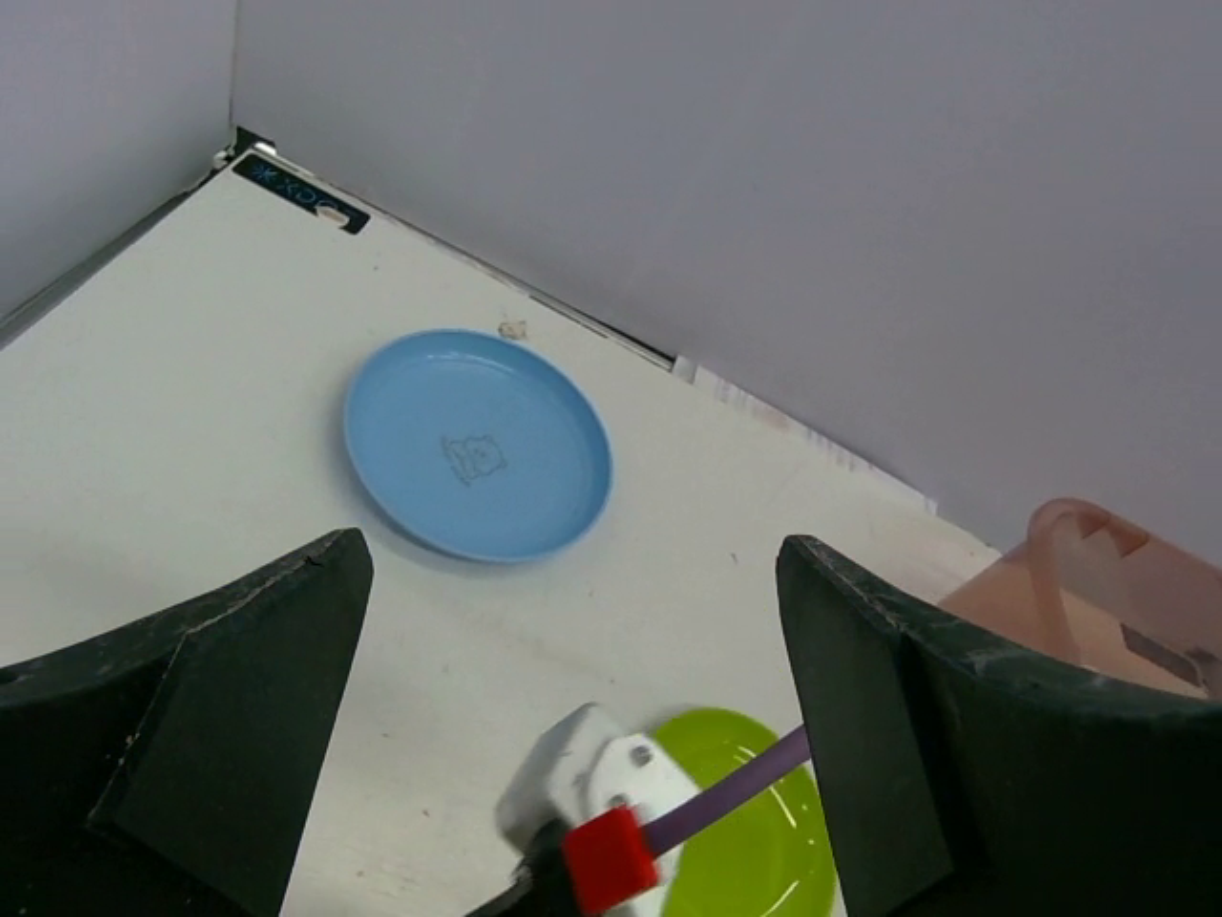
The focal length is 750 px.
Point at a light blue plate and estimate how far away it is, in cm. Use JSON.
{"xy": [482, 449], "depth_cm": 55.5}
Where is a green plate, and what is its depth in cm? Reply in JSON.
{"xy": [760, 860], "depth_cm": 46.5}
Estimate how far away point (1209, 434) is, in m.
0.670
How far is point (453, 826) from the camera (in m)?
0.407
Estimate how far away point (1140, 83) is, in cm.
49.3
